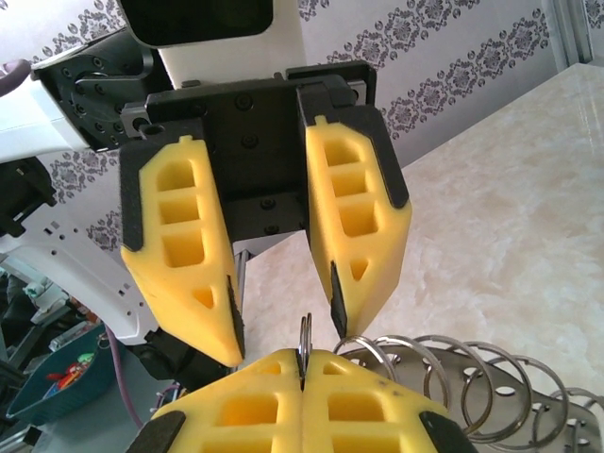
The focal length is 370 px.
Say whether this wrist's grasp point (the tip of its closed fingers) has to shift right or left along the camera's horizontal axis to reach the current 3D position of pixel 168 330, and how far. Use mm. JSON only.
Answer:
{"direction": "left", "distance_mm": 40}

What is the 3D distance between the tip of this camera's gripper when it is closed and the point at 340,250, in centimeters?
3.2

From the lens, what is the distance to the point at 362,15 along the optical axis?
0.612m

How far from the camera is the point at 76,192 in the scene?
28.68 inches

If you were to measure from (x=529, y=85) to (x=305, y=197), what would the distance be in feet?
2.405

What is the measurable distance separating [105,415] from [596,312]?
74.8 cm

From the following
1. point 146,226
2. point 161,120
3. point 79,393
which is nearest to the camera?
point 146,226

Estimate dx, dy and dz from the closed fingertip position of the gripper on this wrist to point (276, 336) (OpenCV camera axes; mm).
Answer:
(-38, 124, 464)

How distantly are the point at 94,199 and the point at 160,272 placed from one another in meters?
0.754

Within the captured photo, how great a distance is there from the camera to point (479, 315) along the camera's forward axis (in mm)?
394

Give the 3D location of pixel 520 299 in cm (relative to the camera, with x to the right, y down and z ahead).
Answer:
(22.6, 7.2, 38.1)

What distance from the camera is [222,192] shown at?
0.153 metres

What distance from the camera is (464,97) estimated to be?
0.695 m

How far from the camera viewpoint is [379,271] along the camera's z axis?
0.323 ft

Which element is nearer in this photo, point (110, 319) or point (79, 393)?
point (110, 319)

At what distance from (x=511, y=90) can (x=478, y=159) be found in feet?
0.709

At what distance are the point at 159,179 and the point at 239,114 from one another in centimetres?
4.0

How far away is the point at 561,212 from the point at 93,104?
47.8cm

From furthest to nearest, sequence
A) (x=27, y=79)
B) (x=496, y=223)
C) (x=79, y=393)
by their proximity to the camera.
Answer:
(x=79, y=393), (x=496, y=223), (x=27, y=79)

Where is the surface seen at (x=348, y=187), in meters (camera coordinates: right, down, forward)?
(0.014, -0.013, 0.113)

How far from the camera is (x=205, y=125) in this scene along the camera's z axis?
13.2cm

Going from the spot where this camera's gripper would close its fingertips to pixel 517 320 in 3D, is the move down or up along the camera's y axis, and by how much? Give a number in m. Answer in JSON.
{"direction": "down", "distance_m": 0.054}

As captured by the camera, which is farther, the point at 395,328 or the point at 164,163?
the point at 395,328

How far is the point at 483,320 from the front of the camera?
38.8 cm

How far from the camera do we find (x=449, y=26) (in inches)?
24.81

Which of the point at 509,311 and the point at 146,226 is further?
the point at 509,311

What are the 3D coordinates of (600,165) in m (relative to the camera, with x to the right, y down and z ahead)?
(0.362, -0.079, 0.445)
